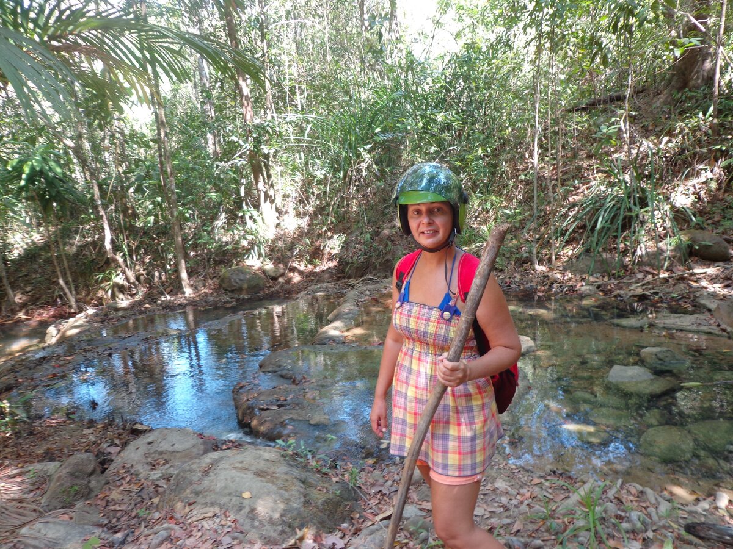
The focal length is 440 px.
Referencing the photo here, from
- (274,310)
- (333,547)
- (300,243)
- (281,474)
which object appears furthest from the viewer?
(300,243)

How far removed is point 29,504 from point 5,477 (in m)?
0.49

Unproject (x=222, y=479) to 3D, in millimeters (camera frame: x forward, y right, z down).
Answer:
(2314, -750, 1072)

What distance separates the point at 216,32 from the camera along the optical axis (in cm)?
1127

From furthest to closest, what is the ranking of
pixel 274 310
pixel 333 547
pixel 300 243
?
pixel 300 243 → pixel 274 310 → pixel 333 547

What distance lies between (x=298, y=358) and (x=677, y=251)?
18.0 feet

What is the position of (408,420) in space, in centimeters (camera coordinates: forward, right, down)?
(159, 15, 52)

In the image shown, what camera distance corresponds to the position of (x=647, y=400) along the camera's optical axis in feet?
12.0

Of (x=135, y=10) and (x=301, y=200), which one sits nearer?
(x=135, y=10)

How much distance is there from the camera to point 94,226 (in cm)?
1088

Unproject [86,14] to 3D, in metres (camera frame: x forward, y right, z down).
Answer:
(3.03, -1.91, -1.78)

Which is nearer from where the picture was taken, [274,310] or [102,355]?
[102,355]

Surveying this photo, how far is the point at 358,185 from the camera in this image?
10.7 m

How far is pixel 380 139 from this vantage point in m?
9.98

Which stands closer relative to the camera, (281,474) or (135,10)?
(281,474)

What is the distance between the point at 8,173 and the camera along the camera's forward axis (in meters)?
8.09

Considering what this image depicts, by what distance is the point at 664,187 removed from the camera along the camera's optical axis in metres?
7.25

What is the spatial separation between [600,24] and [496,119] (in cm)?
317

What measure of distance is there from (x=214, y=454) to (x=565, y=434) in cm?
247

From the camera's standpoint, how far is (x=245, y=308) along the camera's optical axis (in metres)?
8.62

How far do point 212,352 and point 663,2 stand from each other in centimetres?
782

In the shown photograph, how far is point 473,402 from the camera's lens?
1.46 m

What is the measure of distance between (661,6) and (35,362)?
9826 millimetres
